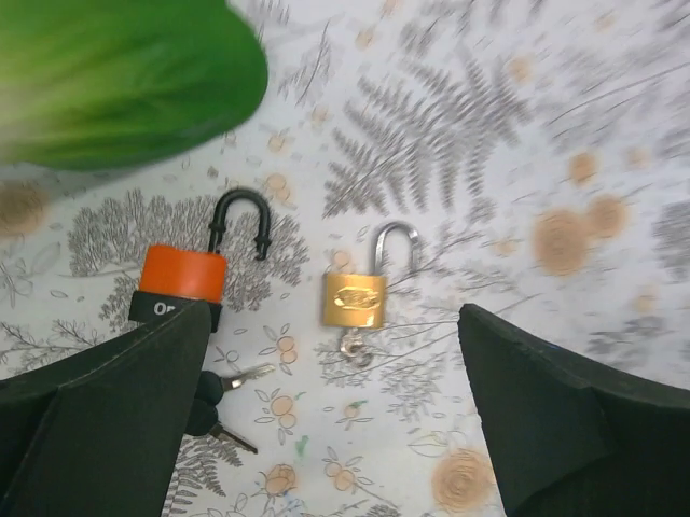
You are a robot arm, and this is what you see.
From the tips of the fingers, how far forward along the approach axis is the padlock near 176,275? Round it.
Close to 5 cm.

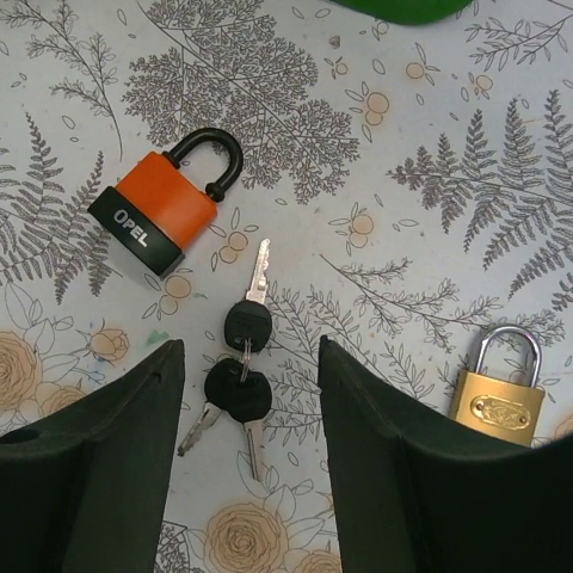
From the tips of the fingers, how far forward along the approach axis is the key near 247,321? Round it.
Close to 5 cm.

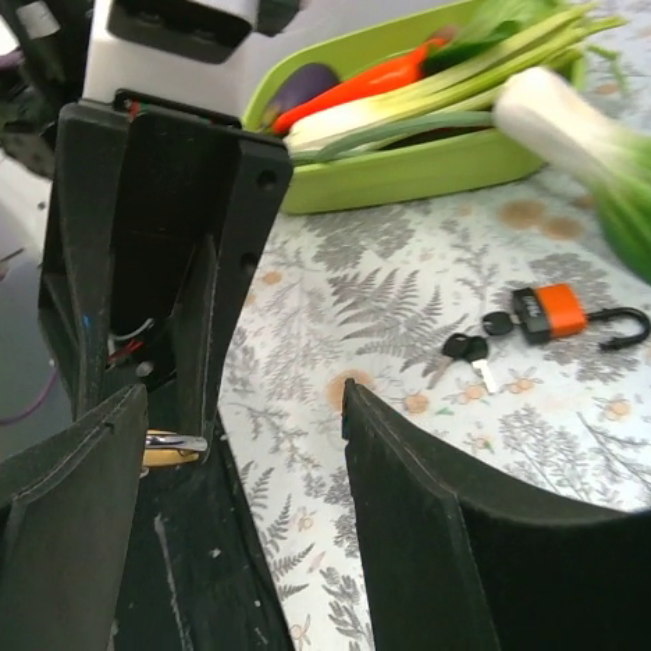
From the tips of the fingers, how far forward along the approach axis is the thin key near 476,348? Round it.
Close to 18 cm.

